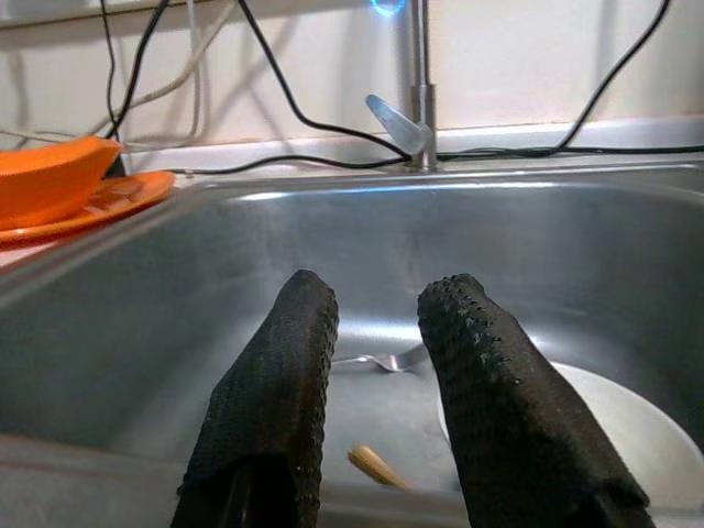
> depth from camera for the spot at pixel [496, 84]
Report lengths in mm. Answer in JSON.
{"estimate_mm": 498}
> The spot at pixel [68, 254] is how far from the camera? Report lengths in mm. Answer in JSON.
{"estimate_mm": 335}
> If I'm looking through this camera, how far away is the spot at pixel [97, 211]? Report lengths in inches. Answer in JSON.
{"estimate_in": 16.6}
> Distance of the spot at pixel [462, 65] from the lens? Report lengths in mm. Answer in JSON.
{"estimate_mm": 497}
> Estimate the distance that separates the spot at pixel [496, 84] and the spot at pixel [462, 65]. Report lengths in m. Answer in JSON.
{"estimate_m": 0.044}
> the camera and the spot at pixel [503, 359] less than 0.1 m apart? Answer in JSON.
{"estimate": true}
